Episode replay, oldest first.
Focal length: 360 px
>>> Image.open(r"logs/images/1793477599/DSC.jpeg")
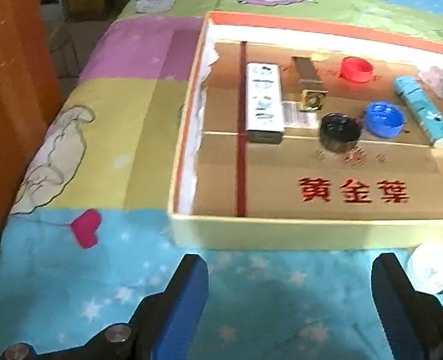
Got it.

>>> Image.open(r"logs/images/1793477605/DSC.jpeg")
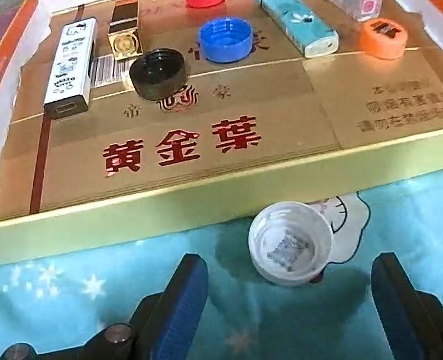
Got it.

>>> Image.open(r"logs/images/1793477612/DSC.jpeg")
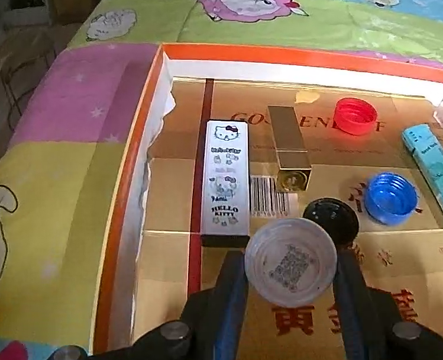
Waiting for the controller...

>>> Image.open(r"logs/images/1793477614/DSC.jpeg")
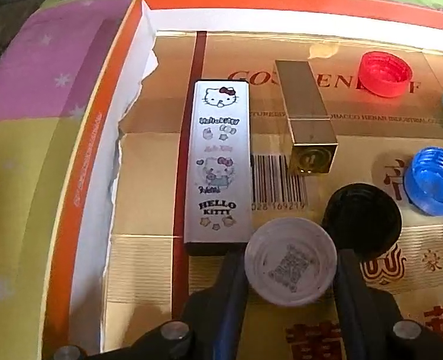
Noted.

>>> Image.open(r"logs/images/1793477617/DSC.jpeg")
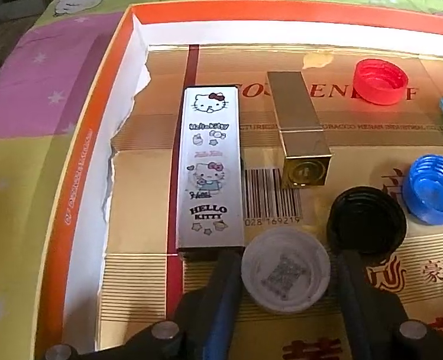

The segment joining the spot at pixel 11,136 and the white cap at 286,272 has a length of 6.4 inches.
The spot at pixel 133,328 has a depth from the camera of 4.8 inches.
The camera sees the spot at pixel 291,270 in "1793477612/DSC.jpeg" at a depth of 4.8 inches.
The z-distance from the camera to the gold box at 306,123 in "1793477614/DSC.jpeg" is 5.5 inches.
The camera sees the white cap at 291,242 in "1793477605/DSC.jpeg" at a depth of 5.4 inches.
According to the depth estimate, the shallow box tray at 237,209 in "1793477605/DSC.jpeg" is 5.4 inches from the camera.
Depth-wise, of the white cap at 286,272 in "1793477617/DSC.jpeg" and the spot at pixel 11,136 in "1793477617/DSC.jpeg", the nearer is the white cap at 286,272 in "1793477617/DSC.jpeg".
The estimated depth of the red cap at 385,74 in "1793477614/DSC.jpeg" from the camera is 7.3 inches.
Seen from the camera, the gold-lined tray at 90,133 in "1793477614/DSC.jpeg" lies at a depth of 5.4 inches.
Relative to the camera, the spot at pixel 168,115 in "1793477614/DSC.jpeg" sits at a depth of 6.8 inches.
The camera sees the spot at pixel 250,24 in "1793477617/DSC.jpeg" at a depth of 7.9 inches.
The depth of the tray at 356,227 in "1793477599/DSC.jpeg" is 6.9 inches.
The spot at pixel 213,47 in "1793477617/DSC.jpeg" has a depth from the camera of 8.4 inches.
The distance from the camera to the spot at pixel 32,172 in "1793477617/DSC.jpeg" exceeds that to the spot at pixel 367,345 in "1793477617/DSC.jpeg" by 3.7 inches.
